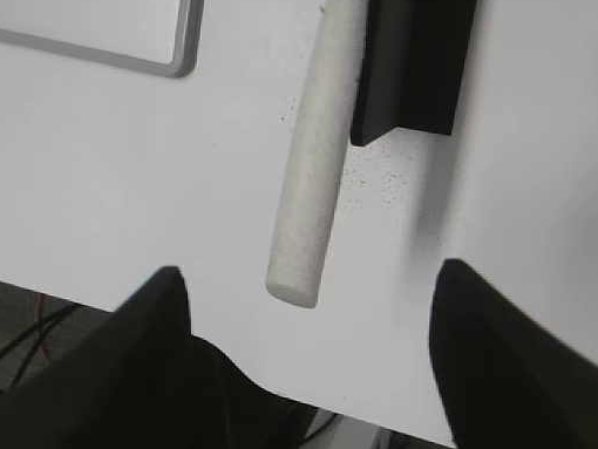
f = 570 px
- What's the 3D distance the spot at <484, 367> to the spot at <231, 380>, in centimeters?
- Approx. 33.1 centimeters.
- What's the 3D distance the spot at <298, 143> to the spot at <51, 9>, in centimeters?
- Approx. 24.9 centimeters.
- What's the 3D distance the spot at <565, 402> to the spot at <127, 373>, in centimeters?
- Approx. 6.0 centimeters.
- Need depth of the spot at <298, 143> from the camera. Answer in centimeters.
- Approx. 18.8 centimeters.
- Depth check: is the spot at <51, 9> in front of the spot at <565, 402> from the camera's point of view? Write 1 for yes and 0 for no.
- 0
